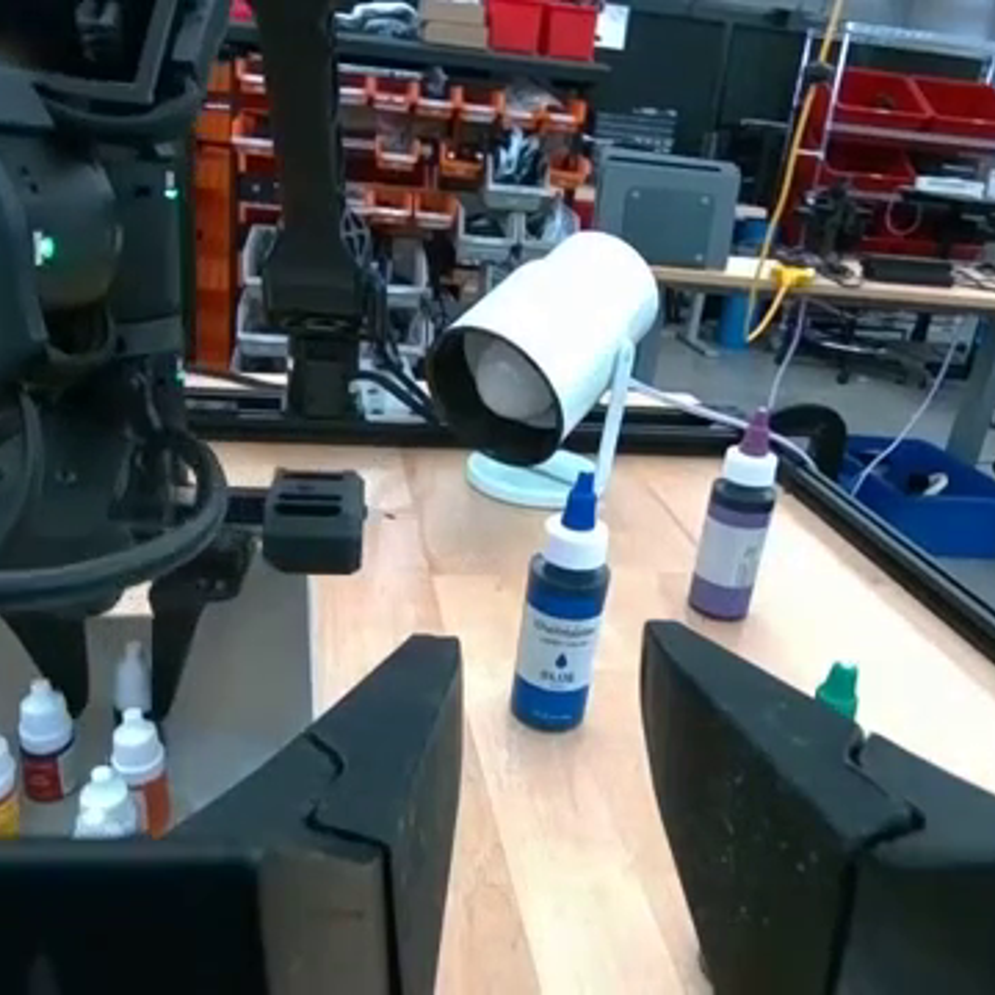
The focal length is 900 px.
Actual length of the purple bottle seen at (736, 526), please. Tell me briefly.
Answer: It comes to about 4.5 inches.
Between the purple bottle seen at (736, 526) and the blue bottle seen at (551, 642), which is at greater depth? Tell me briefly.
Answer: My answer is the purple bottle.
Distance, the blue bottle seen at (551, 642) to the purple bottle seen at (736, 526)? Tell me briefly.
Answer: Straight line: 5.7 inches.
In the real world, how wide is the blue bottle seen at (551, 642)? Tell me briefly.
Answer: It's about 1.3 inches across.
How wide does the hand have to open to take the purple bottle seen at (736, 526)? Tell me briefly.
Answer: Looks like 1.3 inches.
